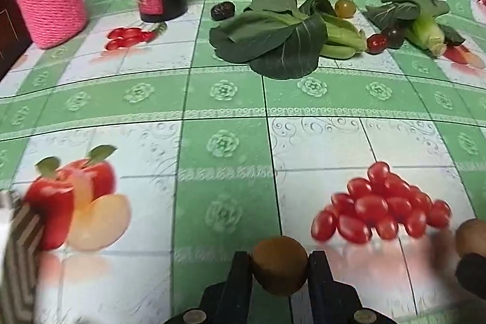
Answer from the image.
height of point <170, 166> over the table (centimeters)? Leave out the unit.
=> 0
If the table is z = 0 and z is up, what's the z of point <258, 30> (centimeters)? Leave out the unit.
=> 2
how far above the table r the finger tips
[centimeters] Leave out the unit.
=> 2
